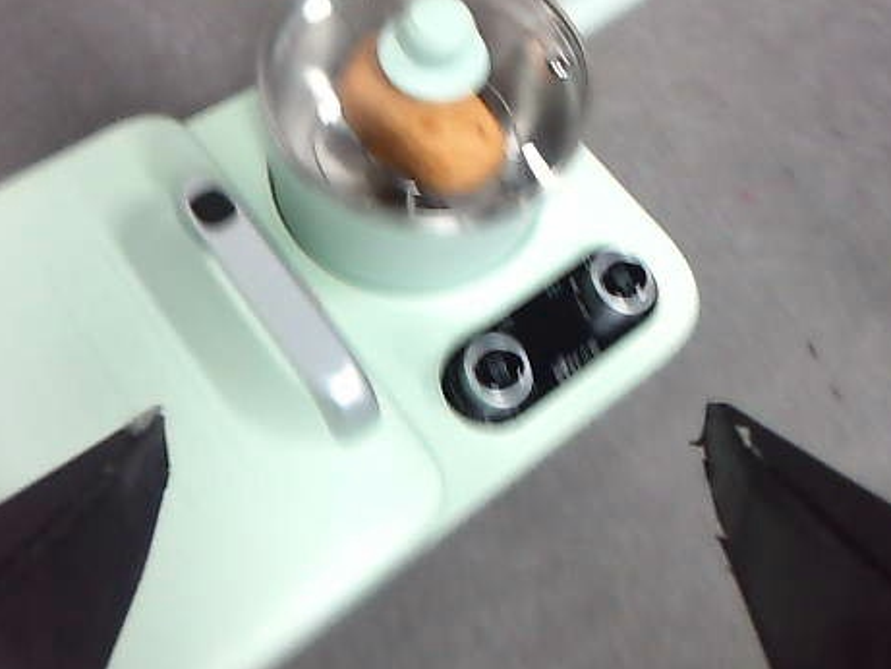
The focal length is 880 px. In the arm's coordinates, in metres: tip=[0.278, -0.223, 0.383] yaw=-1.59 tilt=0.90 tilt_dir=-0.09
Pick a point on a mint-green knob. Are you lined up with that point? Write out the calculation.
Mint-green knob: at (433, 51)
Where the gripper would land, going straight down: (384, 663)
Offset right in the picture ≈ 0.012 m
Offset up in the picture ≈ 0.218 m
Picture right, in the arm's axes = (cos(yaw), sin(yaw)) = (cos(-1.59), sin(-1.59)) = (-0.019, -1.000)
Picture up, in the arm's axes = (-sin(yaw), cos(yaw)) = (1.000, -0.019)
Move = offset right * picture right + offset up * picture up = 0.012 * (-0.019, -1.000) + 0.218 * (1.000, -0.019) = (0.218, -0.016) m
Target = tip + move = (0.278, -0.223) + (0.218, -0.016) = (0.496, -0.239) m
Distance to move = sqrt(0.218^2 + (-0.016)^2) = 0.219 m
Lined up (within 0.02 m)? 0.219 >= 0.02, so no
